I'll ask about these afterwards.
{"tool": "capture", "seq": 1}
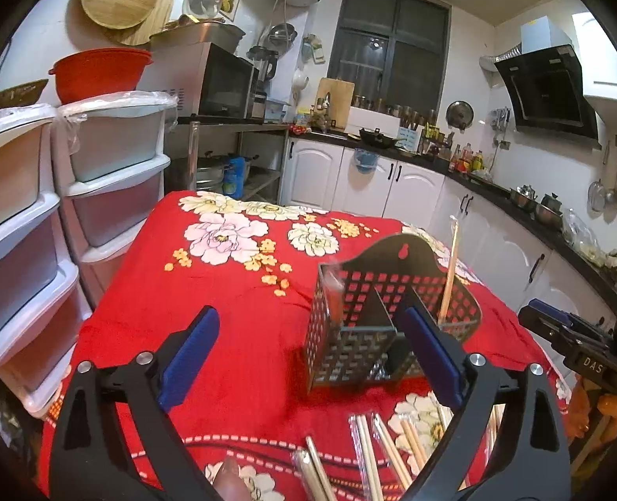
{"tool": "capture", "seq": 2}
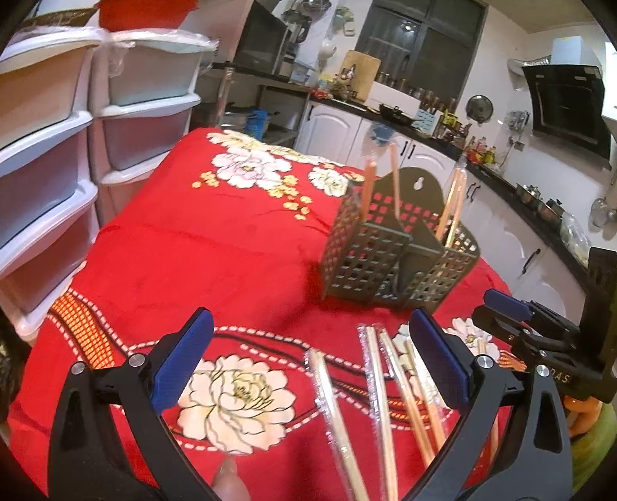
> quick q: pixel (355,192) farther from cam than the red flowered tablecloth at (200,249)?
no
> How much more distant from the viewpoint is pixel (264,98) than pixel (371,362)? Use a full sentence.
The distance from the camera to pixel (264,98) exceeds that to pixel (371,362) by 138.3cm.
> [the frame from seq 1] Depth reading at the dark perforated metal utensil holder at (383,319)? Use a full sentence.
The distance between the lens and the dark perforated metal utensil holder at (383,319) is 21.3cm.
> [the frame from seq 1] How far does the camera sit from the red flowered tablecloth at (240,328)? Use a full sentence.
The range from the camera to the red flowered tablecloth at (240,328) is 28.7cm.
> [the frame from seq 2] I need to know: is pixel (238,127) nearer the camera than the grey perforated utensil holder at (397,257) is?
no
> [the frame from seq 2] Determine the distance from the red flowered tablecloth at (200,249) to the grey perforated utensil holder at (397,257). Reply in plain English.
Straight-line distance, the red flowered tablecloth at (200,249) to the grey perforated utensil holder at (397,257): 22.4cm.
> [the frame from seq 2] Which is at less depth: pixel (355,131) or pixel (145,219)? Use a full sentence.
Checking pixel (355,131) against pixel (145,219), the one with less depth is pixel (145,219).
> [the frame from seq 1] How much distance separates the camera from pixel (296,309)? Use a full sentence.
The range from the camera to pixel (296,309) is 33.6cm.
